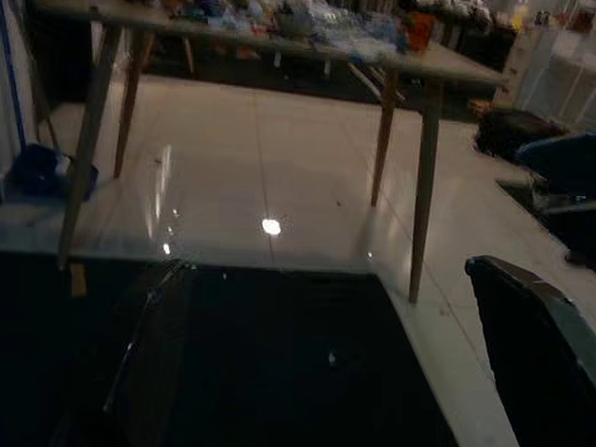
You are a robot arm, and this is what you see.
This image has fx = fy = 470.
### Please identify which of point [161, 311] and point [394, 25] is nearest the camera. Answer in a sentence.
The closer one is point [161, 311].

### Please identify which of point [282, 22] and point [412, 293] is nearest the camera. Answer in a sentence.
The closer one is point [282, 22].

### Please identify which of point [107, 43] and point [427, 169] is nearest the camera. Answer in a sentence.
The closer one is point [107, 43].

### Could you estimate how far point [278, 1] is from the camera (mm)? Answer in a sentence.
It's 1184 millimeters away.

